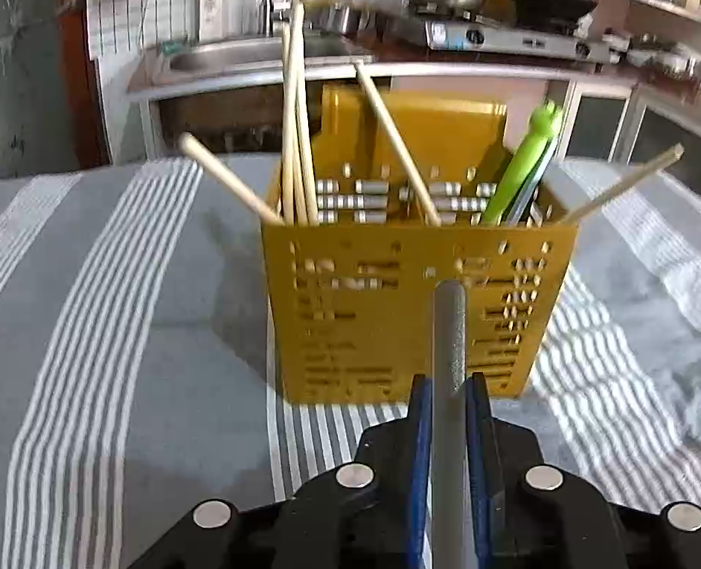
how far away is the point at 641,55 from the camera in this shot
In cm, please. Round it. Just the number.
144
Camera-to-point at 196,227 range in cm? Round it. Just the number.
42
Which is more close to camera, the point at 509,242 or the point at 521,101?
point at 509,242
